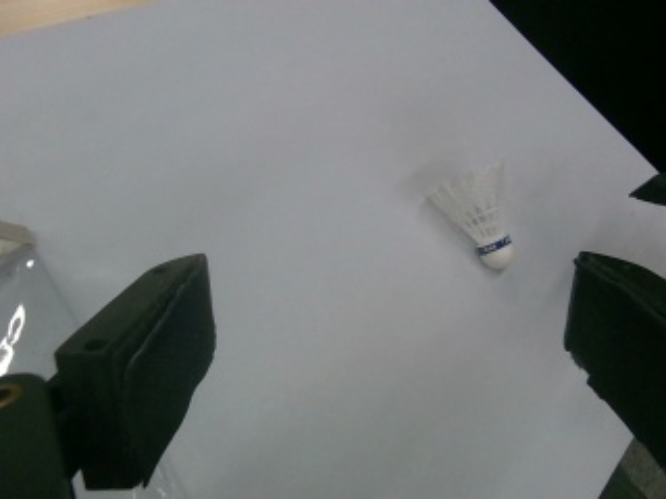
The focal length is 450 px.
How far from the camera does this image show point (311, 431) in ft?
0.885

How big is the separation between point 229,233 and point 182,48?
0.159 meters

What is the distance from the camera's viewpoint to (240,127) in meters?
0.339

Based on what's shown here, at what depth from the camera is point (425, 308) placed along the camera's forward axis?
12.82 inches

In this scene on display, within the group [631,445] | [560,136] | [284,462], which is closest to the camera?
[284,462]

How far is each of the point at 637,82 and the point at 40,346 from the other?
31.05 inches

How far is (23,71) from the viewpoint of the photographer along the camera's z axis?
11.95 inches

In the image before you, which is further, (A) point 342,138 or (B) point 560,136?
(B) point 560,136

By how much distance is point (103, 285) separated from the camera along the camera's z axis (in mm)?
268

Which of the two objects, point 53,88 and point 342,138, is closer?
point 53,88

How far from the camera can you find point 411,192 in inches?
14.31

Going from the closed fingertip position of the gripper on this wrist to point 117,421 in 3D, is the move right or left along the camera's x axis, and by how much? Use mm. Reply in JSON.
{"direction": "left", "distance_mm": 43}

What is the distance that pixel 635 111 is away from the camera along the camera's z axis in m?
0.665

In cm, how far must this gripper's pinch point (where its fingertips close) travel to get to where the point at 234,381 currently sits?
18.5

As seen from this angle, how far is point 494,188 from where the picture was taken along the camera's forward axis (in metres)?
0.325

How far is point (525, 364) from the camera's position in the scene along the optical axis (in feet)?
1.088

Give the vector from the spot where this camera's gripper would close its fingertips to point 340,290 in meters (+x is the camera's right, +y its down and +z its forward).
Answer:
(-0.008, 0.020, 0.198)

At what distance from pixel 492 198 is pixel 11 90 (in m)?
0.332

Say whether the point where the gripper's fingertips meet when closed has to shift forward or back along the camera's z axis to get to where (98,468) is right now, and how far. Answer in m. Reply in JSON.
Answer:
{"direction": "back", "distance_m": 0.047}

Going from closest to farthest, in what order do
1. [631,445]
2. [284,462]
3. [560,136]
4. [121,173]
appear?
[284,462], [121,173], [631,445], [560,136]

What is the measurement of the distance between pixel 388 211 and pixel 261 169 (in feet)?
0.331

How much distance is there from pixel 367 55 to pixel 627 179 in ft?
0.963

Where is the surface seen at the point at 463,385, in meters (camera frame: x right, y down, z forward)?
(0.090, 0.095, 0.311)

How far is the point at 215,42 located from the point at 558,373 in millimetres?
373

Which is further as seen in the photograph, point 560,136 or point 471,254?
point 560,136

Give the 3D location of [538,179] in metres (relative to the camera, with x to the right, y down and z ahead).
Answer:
(0.191, -0.065, 0.413)

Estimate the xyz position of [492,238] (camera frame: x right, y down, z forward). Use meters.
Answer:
(0.120, -0.009, 0.338)
